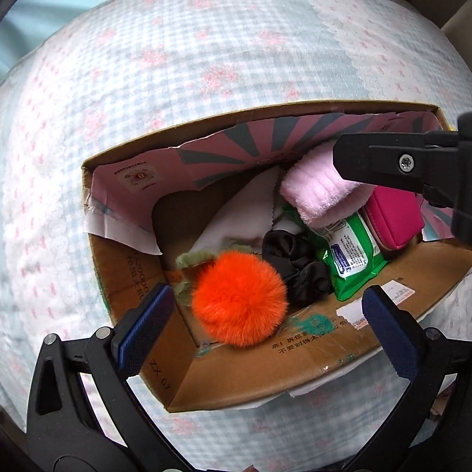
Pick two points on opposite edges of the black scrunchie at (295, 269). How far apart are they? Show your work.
True span ≈ 7.2 cm
Opposite edges: (277, 229), (316, 301)
Span in pixels = √((316 − 277)² + (301 − 229)²) = 82 px
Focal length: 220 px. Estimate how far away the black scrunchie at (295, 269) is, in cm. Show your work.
Depth = focal length × true span ÷ span in pixels = 220 × 7.2 ÷ 82 = 19.3 cm
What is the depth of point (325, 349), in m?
0.133
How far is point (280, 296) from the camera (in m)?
0.160
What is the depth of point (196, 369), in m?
0.143
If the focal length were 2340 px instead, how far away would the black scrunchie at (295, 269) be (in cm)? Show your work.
Depth = focal length × true span ÷ span in pixels = 2340 × 7.2 ÷ 82 = 205.5 cm
